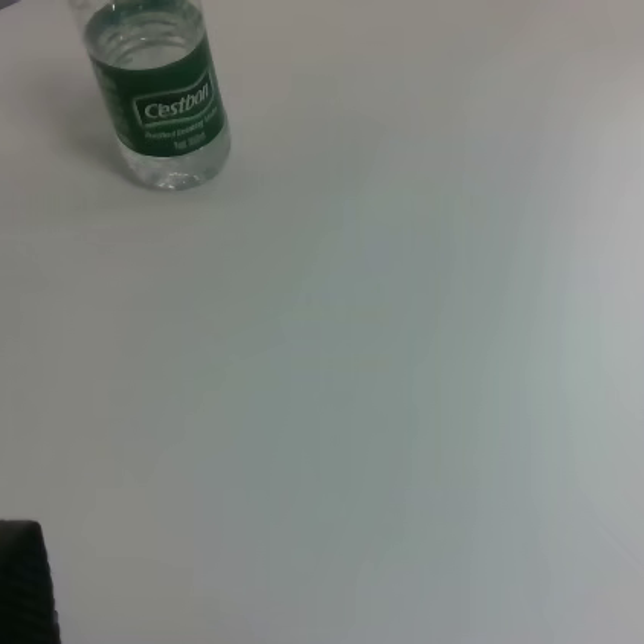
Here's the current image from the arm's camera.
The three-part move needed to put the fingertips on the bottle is 10.0cm to the left, 2.0cm up and 36.0cm forward.
